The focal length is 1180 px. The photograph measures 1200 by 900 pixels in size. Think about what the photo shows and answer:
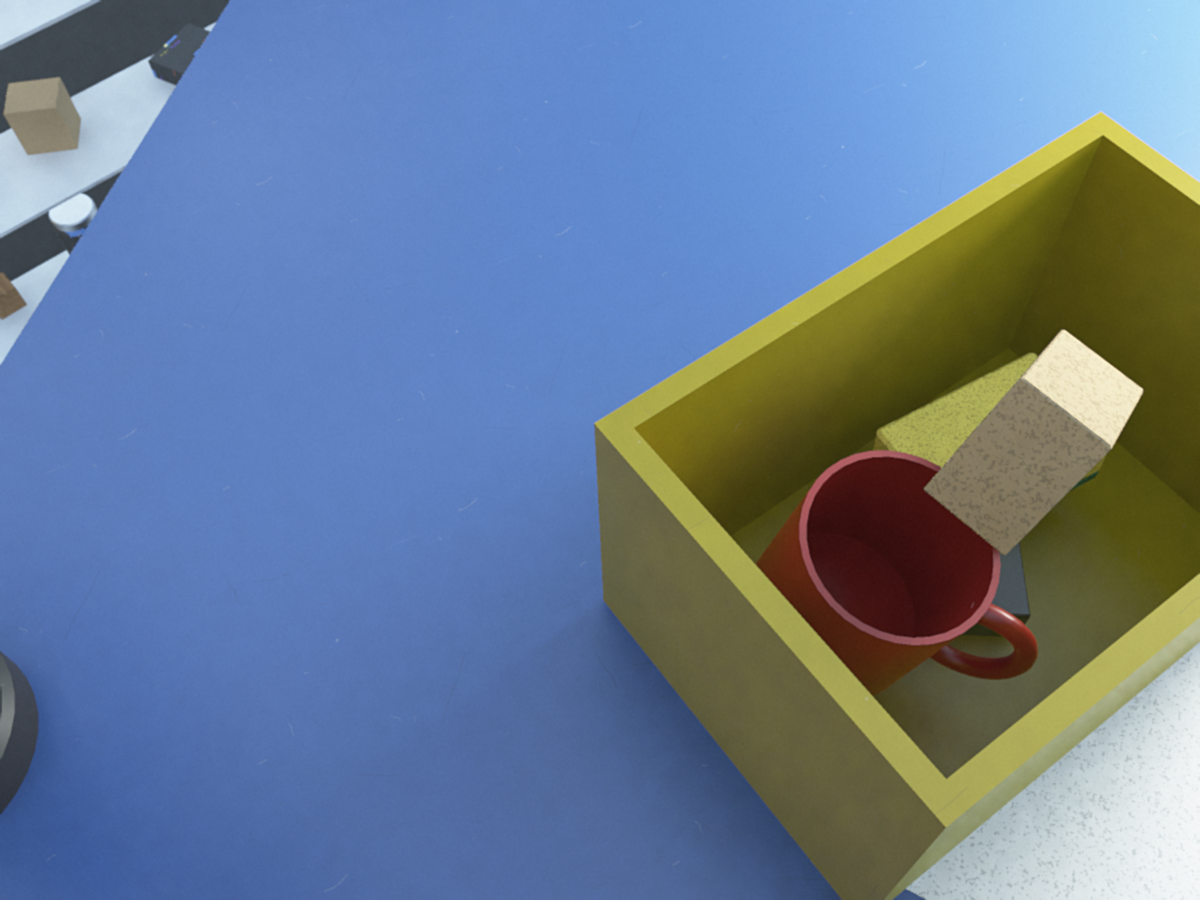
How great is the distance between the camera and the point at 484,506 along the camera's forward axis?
0.66 m

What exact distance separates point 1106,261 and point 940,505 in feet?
0.57

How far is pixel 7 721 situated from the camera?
563mm

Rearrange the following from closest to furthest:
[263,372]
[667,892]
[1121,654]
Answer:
[1121,654]
[667,892]
[263,372]

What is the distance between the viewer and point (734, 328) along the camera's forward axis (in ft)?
2.36

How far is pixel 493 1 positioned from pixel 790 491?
0.47 meters

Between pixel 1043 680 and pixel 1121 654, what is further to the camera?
pixel 1043 680

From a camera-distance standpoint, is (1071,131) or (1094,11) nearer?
(1071,131)

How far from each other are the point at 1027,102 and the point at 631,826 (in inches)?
22.22

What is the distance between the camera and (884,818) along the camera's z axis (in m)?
0.44

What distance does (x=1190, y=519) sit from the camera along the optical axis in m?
0.64

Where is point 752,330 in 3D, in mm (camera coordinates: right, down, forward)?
(65, -51, 503)

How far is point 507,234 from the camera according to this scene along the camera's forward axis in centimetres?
76.3

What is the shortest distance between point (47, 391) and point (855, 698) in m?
0.53

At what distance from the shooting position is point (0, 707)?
564 millimetres

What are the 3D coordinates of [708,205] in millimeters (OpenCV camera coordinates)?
(71, -160, 772)

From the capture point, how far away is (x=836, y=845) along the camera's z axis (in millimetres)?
505

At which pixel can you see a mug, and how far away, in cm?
(891, 573), 58.7 cm
